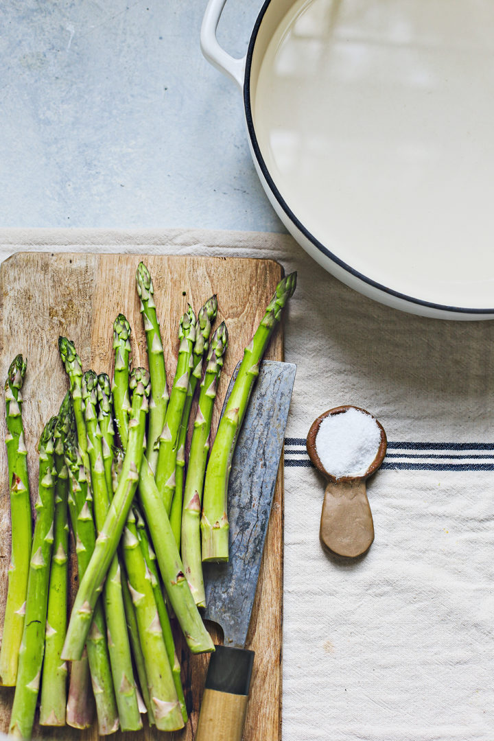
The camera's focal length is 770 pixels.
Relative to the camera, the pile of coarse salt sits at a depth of 0.448 m.
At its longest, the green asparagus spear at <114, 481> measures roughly 0.229 m.
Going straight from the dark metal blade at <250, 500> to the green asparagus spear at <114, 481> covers 0.076 m.
